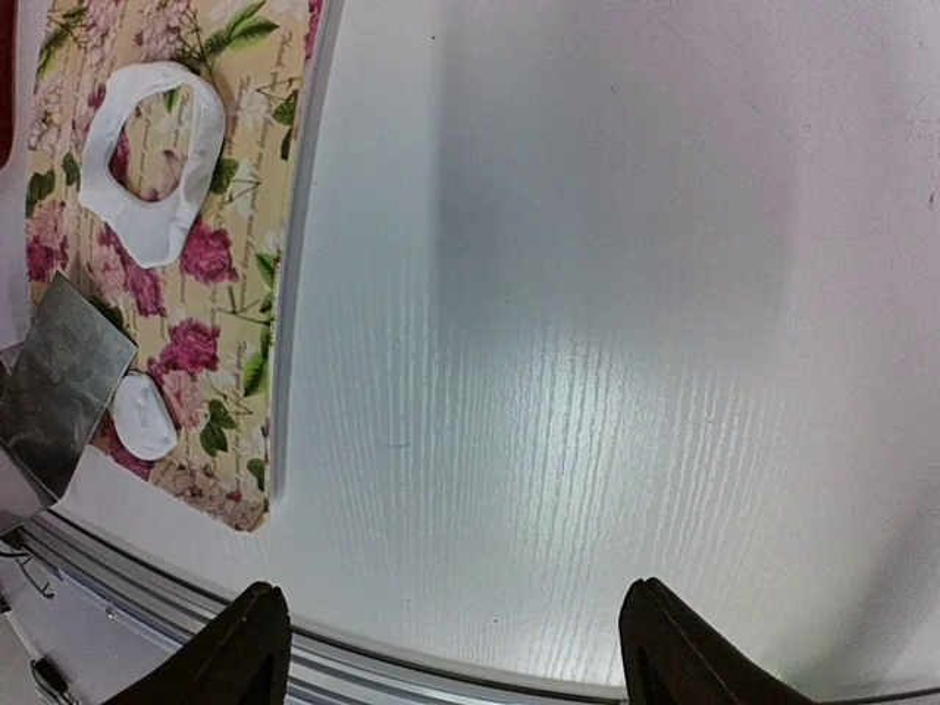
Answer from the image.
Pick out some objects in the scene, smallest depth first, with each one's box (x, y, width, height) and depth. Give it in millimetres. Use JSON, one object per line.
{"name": "white plastic piece", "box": [78, 62, 148, 207], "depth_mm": 202}
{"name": "floral board", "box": [26, 0, 297, 532], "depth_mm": 216}
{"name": "white plastic piece", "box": [112, 373, 66, 88], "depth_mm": 244}

